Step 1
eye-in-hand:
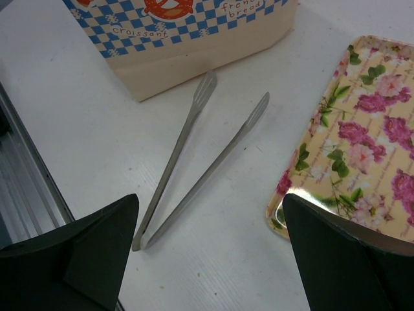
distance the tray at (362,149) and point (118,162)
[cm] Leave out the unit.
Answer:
34.4
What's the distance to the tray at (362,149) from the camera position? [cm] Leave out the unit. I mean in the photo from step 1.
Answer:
31.2
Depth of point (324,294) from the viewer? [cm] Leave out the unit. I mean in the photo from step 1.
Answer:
10.1
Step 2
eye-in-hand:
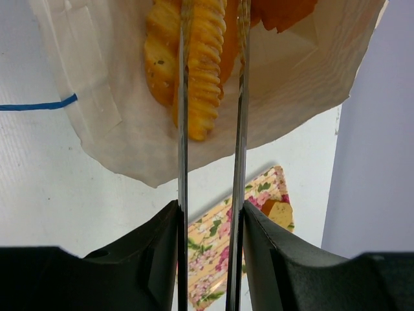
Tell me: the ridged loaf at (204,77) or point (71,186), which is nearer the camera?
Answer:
ridged loaf at (204,77)
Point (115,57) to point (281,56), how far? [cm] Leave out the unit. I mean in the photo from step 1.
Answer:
23.8
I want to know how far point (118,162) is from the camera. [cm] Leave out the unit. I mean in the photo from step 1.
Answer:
39.8
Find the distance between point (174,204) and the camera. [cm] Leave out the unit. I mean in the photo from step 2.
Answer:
12.1
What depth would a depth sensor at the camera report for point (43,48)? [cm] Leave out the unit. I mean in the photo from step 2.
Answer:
28.3
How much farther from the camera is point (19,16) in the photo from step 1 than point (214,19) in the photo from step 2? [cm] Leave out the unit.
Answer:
36.3
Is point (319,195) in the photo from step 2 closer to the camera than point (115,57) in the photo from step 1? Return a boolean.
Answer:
False
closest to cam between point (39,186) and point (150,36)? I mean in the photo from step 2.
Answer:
point (150,36)
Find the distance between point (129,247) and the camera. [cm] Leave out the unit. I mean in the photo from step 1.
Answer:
13.4
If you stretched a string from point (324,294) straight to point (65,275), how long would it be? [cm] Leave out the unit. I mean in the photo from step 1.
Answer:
9.5
